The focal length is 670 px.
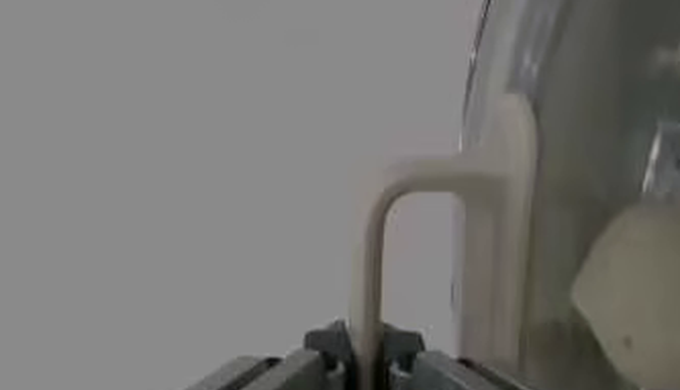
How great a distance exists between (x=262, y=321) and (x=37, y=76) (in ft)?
0.784

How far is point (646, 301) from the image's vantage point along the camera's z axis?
259 mm

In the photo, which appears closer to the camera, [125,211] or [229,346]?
[125,211]

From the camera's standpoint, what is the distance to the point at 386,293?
1.715 ft

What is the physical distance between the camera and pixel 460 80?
477mm

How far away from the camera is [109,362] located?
1.700 ft

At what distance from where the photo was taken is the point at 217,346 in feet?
1.702

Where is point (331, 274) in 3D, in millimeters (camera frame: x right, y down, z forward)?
(-7, 60, 510)

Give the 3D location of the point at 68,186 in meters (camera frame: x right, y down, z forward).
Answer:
(-0.191, -0.006, 0.466)

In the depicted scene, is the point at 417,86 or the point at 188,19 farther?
the point at 417,86

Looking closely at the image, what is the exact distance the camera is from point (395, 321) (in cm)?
52.8

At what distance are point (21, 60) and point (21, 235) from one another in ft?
0.418

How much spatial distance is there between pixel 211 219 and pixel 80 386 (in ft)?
0.582

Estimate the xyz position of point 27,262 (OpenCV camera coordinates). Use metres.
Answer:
(-0.229, 0.049, 0.485)

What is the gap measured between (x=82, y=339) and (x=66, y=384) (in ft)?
0.143

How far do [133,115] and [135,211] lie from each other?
0.232ft

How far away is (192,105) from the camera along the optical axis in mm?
450

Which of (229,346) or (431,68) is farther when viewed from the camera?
(229,346)

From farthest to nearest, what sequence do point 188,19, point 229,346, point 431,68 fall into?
point 229,346, point 431,68, point 188,19

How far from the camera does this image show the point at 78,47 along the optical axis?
432mm

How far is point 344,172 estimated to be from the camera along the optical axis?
1.598 ft

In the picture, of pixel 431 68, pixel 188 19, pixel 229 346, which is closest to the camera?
pixel 188 19

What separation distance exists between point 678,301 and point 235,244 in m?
0.314
